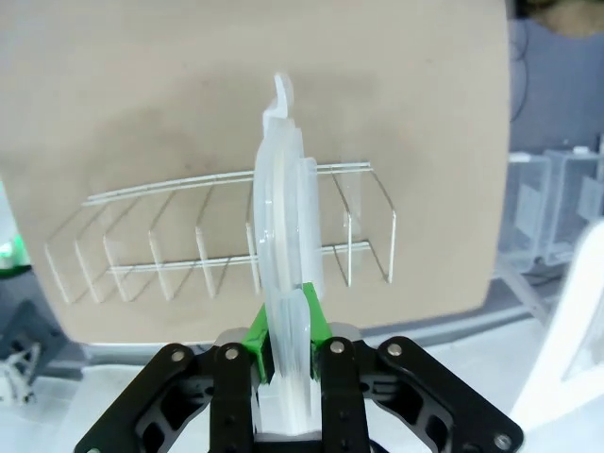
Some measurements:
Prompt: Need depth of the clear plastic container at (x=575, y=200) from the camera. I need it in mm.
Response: around 1291 mm

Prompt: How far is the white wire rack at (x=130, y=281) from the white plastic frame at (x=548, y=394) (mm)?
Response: around 829 mm

